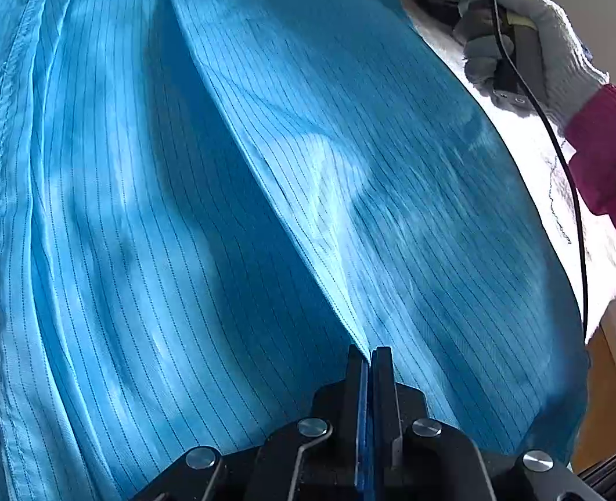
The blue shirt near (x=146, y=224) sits 5.2 in from the camera.
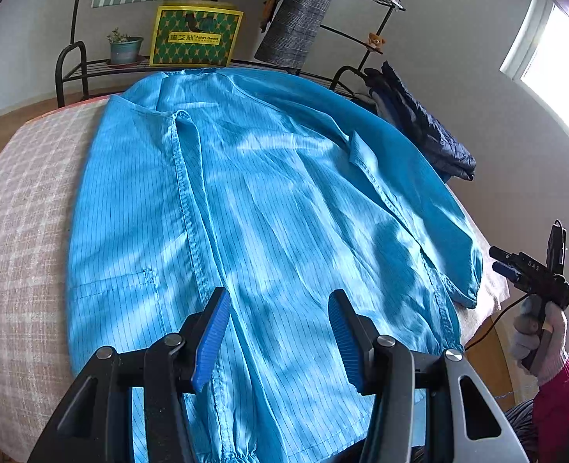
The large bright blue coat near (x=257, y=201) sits 11.2 in from the camera.
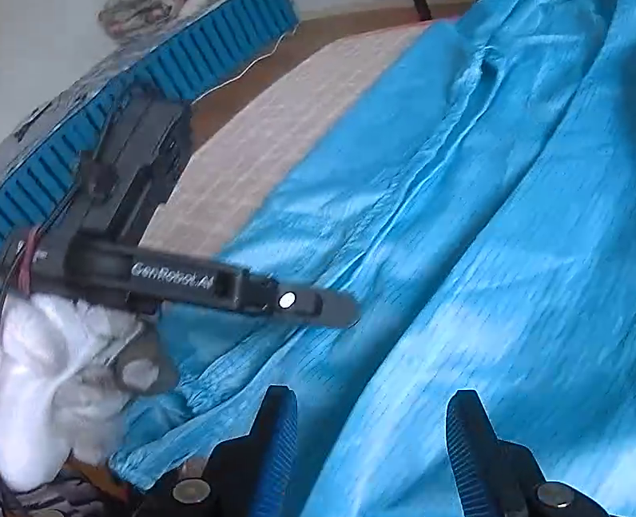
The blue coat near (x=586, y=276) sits 10.0 in from the camera.
